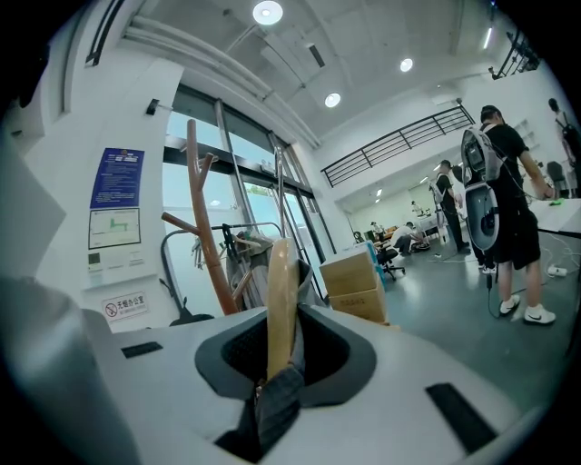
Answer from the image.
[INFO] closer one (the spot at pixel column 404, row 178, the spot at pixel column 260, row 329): spot at pixel column 260, row 329
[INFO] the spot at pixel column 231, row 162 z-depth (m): 1.61
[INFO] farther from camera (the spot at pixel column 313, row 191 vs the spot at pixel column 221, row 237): spot at pixel column 313, row 191
